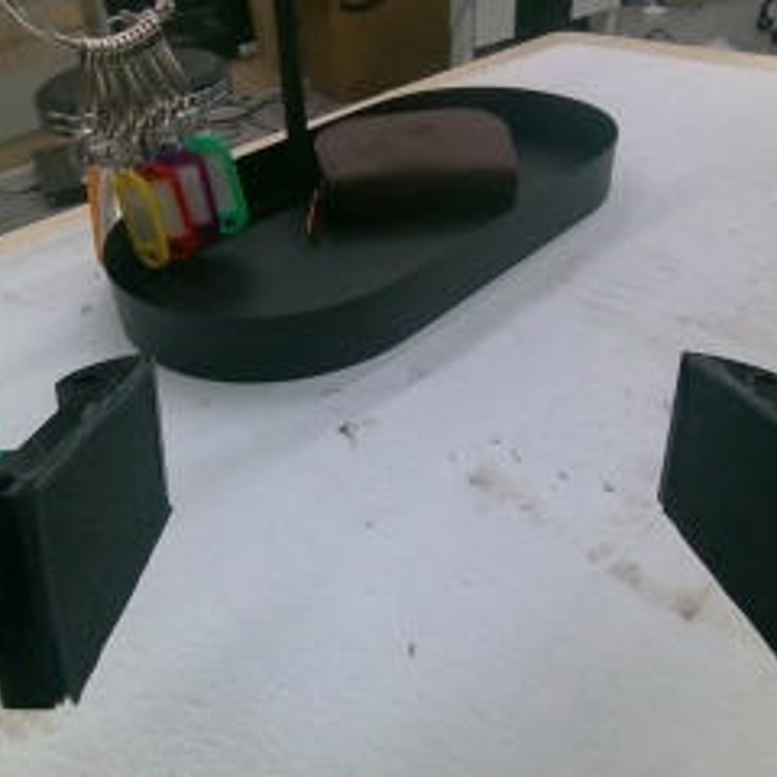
**Question:** Estimate the distance from the camera to the brown leather pouch. Answer in a sentence.
**Answer:** It's roughly 14 inches from the lens.

**Question:** Would a 2 inches slot accommodate the brown leather pouch widthwise? (yes/no)
**Answer:** No.

